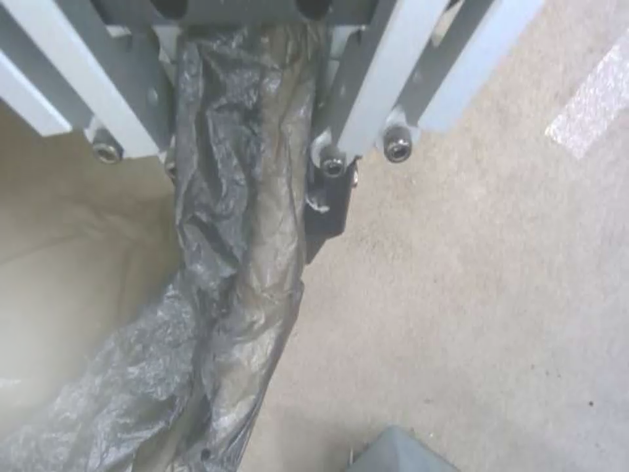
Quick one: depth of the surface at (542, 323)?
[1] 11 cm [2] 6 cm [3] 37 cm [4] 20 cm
[3] 37 cm
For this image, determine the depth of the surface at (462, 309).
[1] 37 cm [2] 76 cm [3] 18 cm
[1] 37 cm
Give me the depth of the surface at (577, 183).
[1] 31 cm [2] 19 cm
[1] 31 cm
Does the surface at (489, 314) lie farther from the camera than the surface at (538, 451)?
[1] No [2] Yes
[1] No
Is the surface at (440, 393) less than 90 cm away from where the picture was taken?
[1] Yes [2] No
[1] Yes
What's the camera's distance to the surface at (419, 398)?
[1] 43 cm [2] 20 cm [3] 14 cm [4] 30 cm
[1] 43 cm
